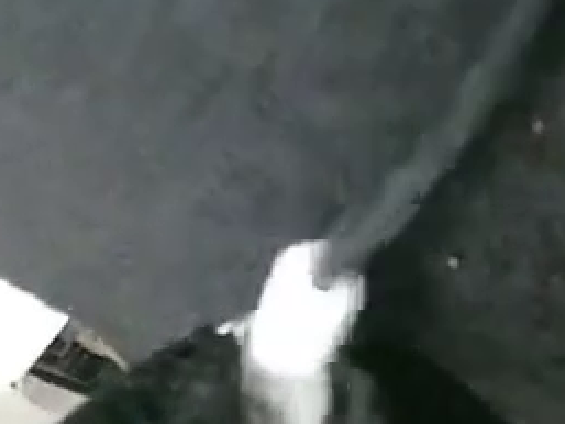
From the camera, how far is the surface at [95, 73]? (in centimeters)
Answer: 11.5 centimeters or so.
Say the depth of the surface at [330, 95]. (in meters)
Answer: I'd estimate 0.096 meters.
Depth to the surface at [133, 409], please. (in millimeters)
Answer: Depth: 114 millimeters.
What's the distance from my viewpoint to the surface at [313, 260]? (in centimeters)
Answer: It's roughly 11.8 centimeters from the lens.
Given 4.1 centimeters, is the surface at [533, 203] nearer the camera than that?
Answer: No.
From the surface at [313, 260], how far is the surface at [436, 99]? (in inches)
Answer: I'd say 1.4 inches.
